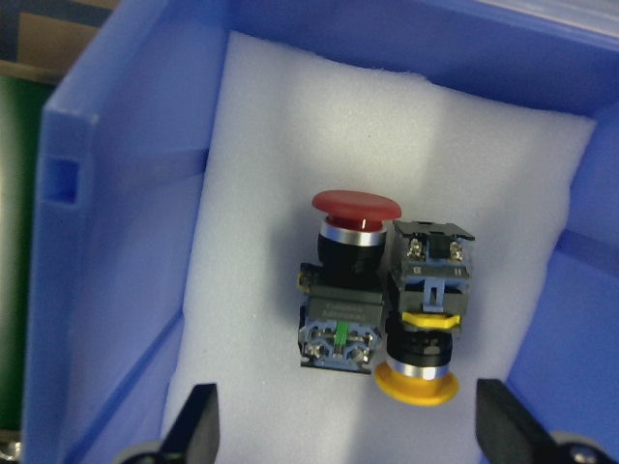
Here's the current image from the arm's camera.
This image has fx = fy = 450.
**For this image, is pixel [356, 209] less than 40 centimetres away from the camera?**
Yes.

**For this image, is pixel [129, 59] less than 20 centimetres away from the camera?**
Yes.

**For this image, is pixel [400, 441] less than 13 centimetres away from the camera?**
No.

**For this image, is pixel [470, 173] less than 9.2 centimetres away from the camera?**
No.

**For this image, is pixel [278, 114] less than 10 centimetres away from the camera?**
No.

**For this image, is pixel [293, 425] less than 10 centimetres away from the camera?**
No.

